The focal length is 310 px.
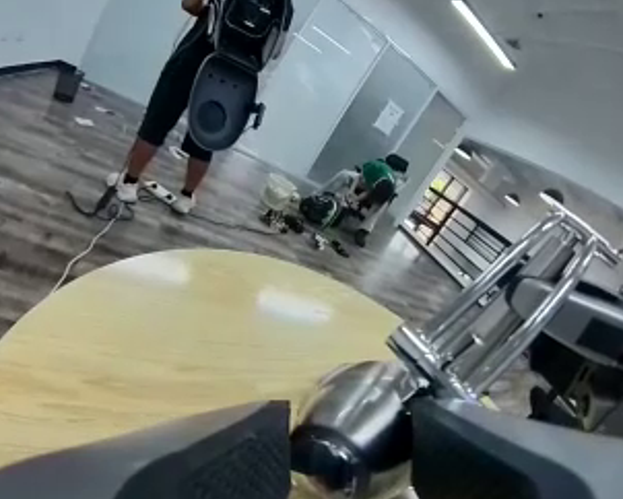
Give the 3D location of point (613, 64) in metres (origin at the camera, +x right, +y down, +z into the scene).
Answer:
(3.652, -2.325, 2.430)

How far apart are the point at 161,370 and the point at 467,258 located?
5538 millimetres

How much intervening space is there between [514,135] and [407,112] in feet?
5.625

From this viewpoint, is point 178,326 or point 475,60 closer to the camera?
point 178,326

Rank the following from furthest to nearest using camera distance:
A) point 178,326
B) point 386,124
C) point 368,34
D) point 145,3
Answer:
1. point 386,124
2. point 368,34
3. point 145,3
4. point 178,326

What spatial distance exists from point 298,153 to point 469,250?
11.047ft

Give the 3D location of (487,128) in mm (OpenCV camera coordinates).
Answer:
(2865, -2013, 4419)

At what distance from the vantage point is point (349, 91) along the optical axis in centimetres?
405.1

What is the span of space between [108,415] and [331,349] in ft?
0.774

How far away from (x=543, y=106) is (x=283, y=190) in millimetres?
4072

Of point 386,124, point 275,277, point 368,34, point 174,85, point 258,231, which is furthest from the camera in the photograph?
point 386,124

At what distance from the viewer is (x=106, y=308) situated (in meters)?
0.233

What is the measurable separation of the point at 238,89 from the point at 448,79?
419.3 cm

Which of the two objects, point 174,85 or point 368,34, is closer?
point 174,85

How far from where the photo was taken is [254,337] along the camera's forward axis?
0.995 ft

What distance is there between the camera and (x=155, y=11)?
295.7cm

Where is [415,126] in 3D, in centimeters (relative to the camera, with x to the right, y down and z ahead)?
(162.9, -197.3, 456.5)

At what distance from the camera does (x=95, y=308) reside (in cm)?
22.7

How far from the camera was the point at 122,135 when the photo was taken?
239.8 cm

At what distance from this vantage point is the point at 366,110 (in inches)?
167.31

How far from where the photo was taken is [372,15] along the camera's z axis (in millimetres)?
3532

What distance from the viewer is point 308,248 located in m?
2.553

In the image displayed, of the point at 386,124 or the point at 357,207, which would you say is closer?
the point at 357,207
